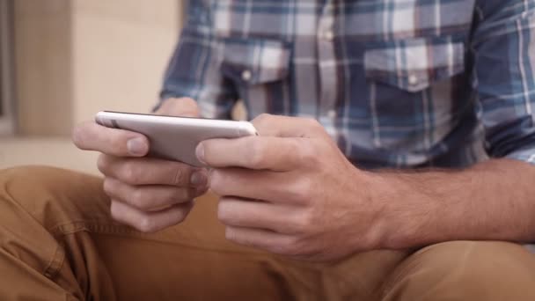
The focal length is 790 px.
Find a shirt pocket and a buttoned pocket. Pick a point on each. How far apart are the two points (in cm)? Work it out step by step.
Shirt pocket: at (413, 90), depth ≈ 95.2 cm
Buttoned pocket: at (414, 62), depth ≈ 95.4 cm
Offset in the image plane ≈ 3.4 cm
Depth offset = 95.4 − 95.2 = 0.2 cm
Distance = √(offset in the image plane² + depth offset²) = √(3.4² + 0.2²) = 3.4 cm
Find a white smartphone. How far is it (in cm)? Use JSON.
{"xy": [176, 132], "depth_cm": 63.4}
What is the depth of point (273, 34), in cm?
102.7
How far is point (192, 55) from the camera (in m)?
1.101
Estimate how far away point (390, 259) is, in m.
0.745
